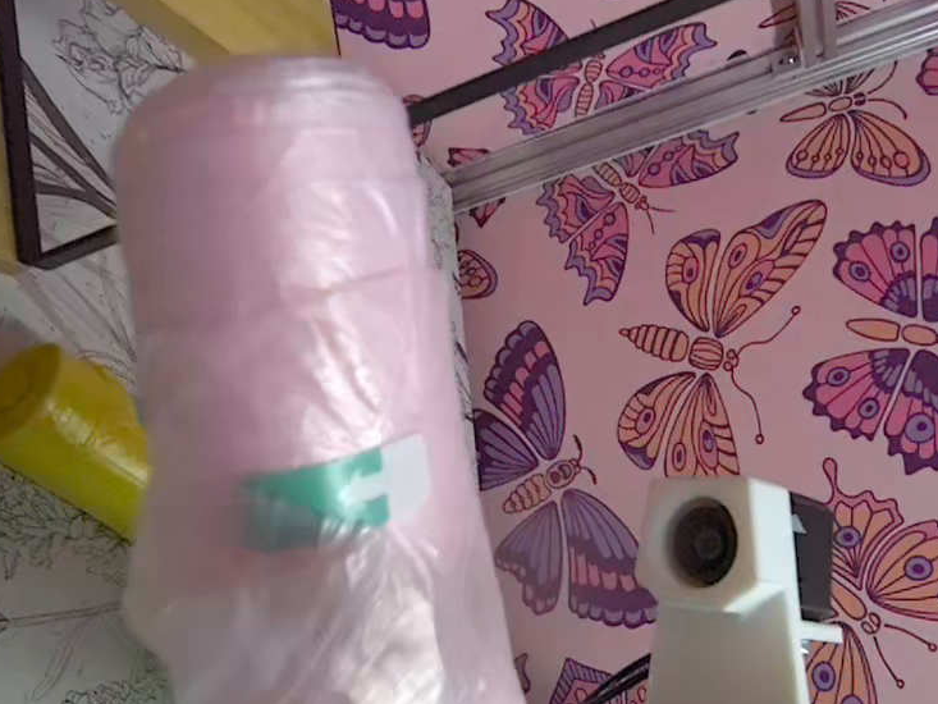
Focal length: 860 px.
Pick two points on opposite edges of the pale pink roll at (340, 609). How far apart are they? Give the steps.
True size ≈ 5.3 cm
Opposite edges: (150, 643), (494, 583)
Size in the image = √((494 - 150)² + (643 - 583)²) = 349 px
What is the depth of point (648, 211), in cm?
93.1
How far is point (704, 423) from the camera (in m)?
0.85
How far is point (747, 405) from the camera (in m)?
0.83
